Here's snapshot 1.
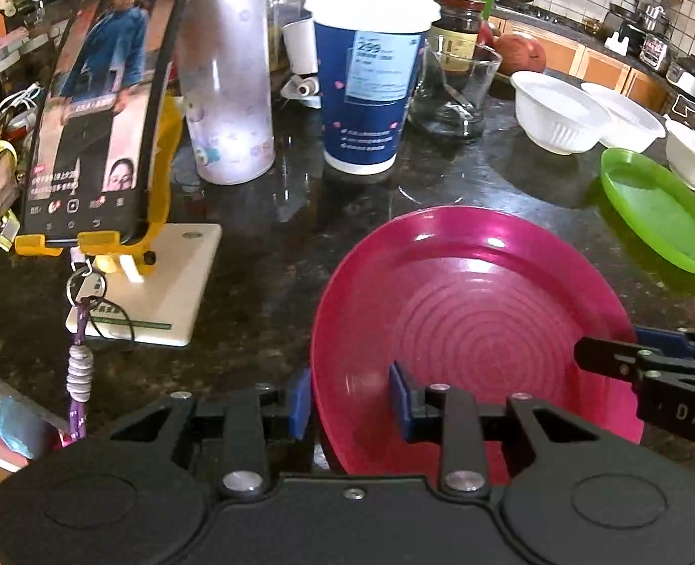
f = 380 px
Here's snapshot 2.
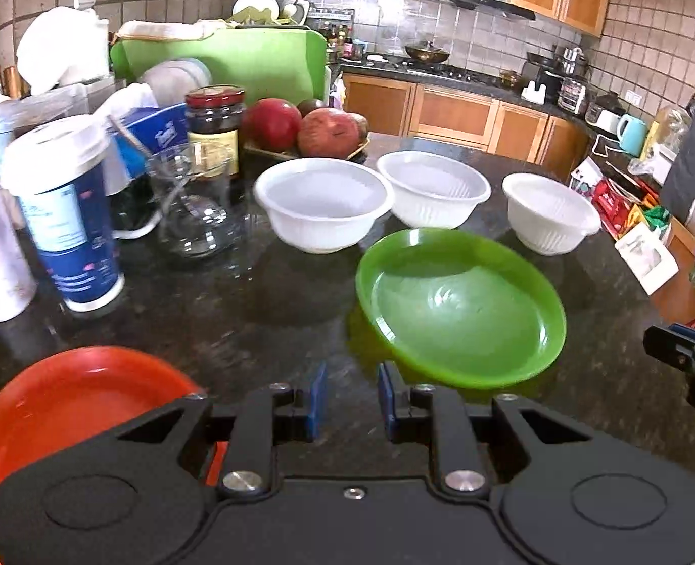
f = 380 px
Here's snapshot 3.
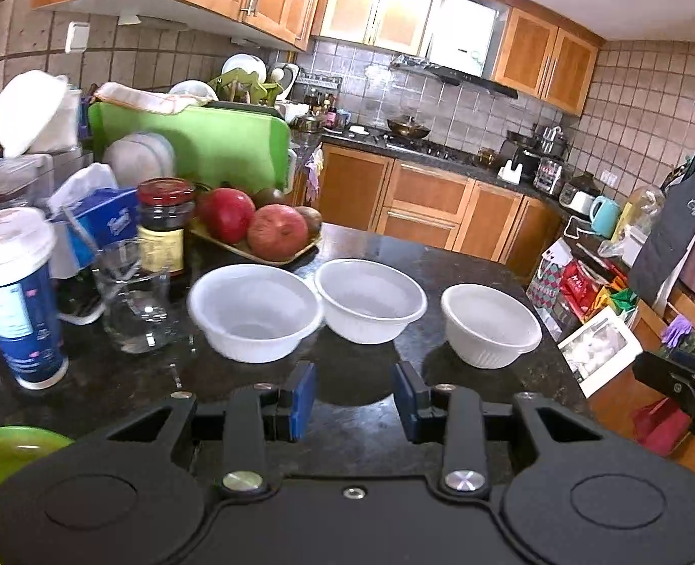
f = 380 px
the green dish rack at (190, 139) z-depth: 23 inches.
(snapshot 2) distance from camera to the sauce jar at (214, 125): 14 inches.
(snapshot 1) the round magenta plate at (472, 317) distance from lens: 8 inches.
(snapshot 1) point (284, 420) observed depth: 4 inches.
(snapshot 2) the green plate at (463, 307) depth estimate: 13 inches.
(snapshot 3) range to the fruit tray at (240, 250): 20 inches.
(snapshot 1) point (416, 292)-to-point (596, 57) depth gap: 64 inches.
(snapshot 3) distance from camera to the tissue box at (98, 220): 14 inches.
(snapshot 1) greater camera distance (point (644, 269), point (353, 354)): Point (644, 269).
